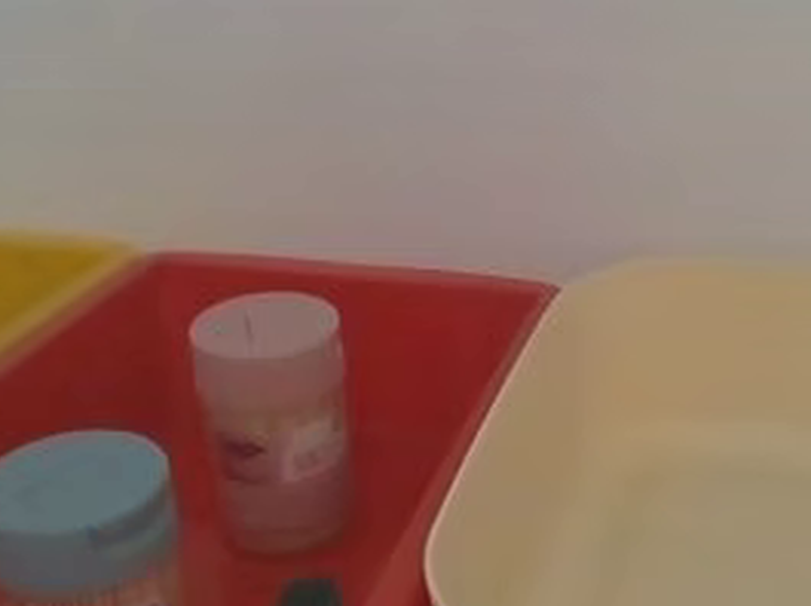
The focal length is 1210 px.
How wide should I open the fingers to get around the pink-white jar, in centimetres? Format: JSON
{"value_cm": 4}
The length of the pink-white jar is what, in centimetres? Format: JSON
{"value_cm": 9}
What's the distance from my viewpoint to the pink-white jar, in centimetres? Format: JSON
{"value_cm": 39}
